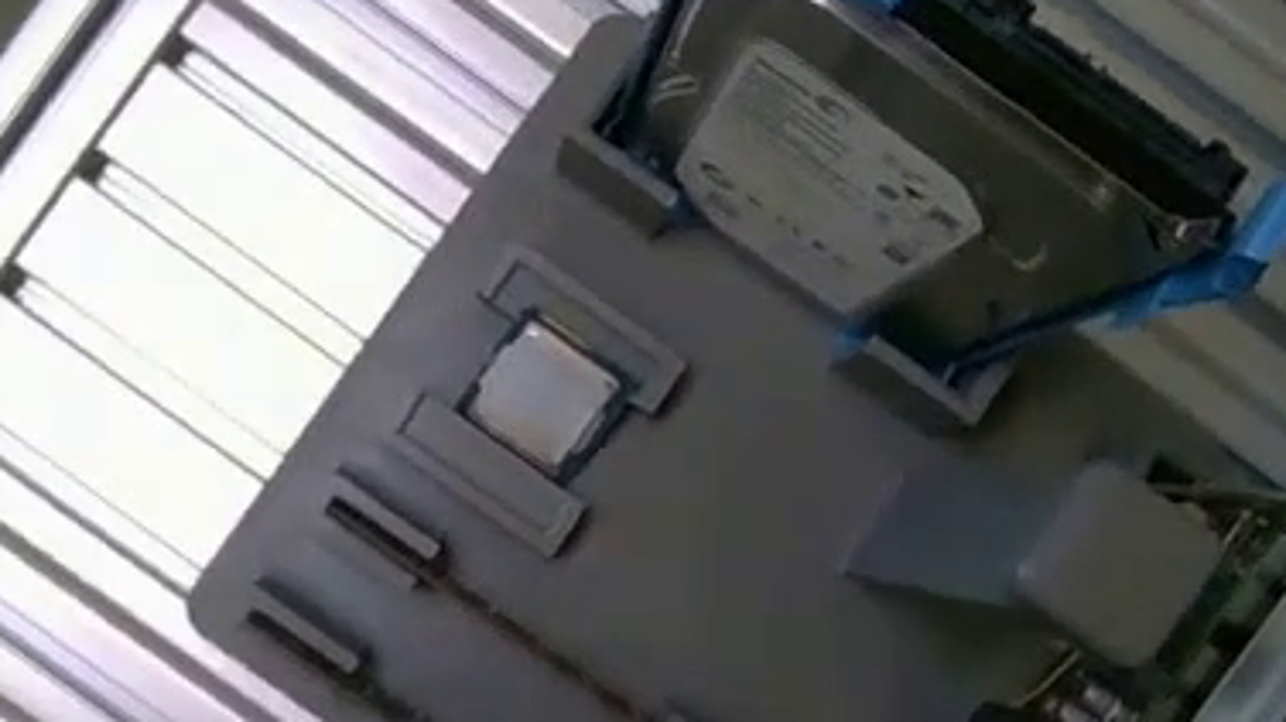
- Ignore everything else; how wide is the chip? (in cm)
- 3.6 cm
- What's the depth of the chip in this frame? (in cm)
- 36.0 cm
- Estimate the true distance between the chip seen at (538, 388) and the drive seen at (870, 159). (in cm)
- 11.9 cm
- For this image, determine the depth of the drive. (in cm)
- 26.5 cm
